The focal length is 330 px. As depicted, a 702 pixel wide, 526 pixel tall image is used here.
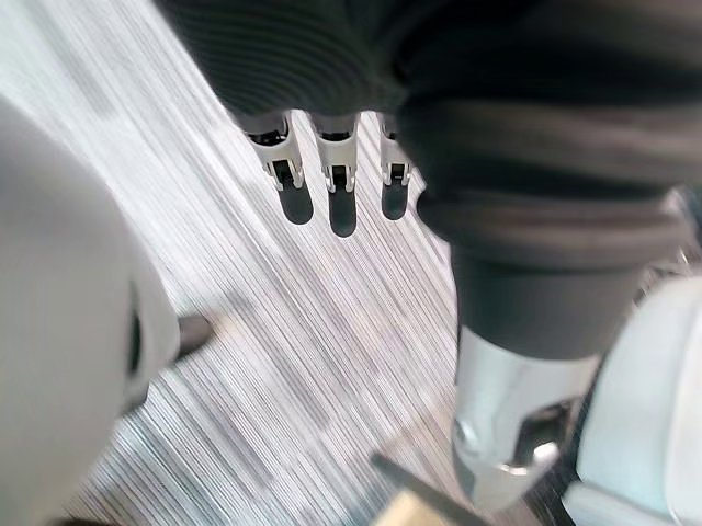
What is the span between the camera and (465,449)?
0.08 m

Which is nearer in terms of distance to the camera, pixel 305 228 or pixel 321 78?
pixel 321 78

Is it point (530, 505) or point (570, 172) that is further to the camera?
point (530, 505)

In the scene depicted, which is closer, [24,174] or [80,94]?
[24,174]

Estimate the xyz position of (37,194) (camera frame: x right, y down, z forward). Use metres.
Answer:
(-0.150, -0.037, 0.154)

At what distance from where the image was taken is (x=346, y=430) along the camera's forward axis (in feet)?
2.06

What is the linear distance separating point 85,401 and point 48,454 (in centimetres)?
2.7

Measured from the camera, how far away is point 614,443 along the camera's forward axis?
0.60 meters

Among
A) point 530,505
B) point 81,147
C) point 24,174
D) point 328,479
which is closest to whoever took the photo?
point 24,174

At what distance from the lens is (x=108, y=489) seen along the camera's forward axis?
0.47m

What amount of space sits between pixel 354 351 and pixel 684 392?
1.905 ft

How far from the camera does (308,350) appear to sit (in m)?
0.62

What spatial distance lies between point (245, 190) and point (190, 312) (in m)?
0.23

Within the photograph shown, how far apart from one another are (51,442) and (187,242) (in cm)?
43.1

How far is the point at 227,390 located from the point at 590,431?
67.8cm

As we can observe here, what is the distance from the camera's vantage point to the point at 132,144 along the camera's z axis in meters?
0.52

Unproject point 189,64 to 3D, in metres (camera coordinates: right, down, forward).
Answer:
(-0.298, -0.364, 0.579)

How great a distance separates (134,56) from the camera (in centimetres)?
54.0

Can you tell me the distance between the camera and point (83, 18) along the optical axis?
0.51m

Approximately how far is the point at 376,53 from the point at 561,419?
0.08 m

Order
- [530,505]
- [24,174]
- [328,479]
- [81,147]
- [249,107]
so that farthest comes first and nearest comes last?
[530,505], [328,479], [81,147], [24,174], [249,107]

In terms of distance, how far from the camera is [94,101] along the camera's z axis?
19.96 inches

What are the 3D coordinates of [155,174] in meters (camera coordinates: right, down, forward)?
(-0.328, -0.158, 0.532)
